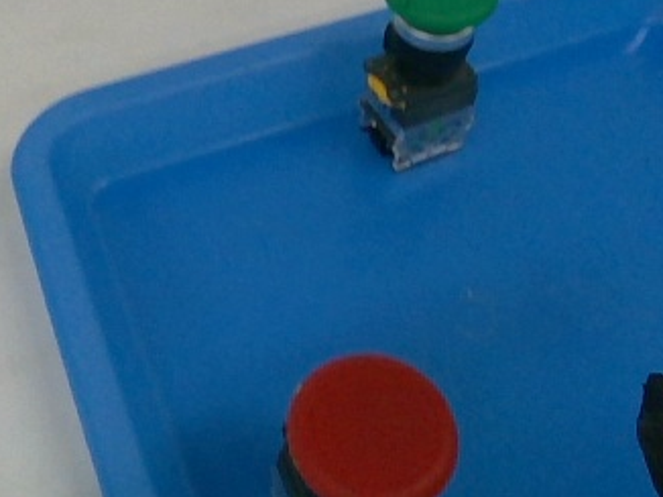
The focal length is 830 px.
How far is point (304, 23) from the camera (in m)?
0.390
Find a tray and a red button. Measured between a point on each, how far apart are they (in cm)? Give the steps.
Tray: at (653, 204), depth ~ 31.9 cm
Red button: at (369, 428), depth ~ 18.4 cm
Difference in the image plane ~ 14.1 cm
Depth difference = 31.9 - 18.4 = 13.5 cm
Total distance = sqrt(difference in the image plane**2 + depth difference**2) = sqrt(14.1**2 + 13.5**2) = 19.5 cm
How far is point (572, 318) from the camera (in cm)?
28.8
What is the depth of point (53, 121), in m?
0.306
